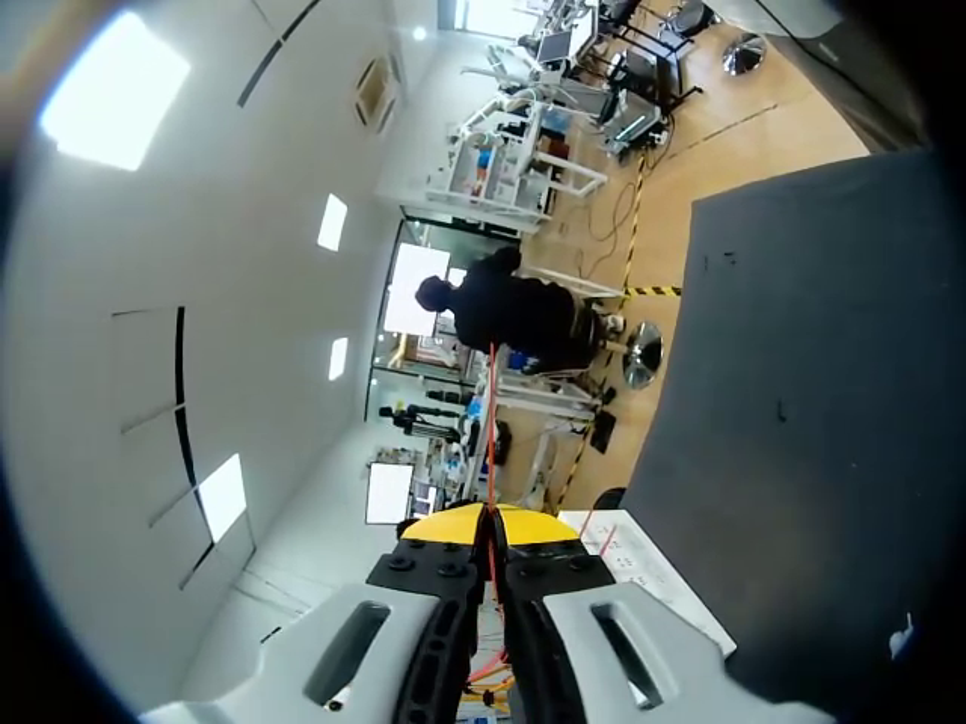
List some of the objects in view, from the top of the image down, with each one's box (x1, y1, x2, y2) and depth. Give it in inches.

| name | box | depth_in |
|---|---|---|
| white monitor screen | [383, 244, 450, 336] | 81.7 |
| black office chair | [522, 303, 607, 376] | 58.0 |
| round metal stool | [622, 321, 664, 389] | 62.5 |
| black tripod | [379, 404, 460, 443] | 155.8 |
| white monitor screen | [365, 463, 414, 525] | 91.8 |
| white printed paper sheet | [558, 510, 737, 656] | 11.9 |

